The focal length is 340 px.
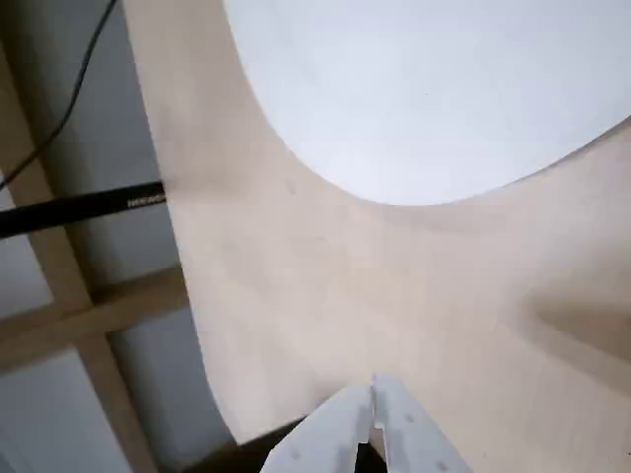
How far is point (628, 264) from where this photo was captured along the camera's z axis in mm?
66
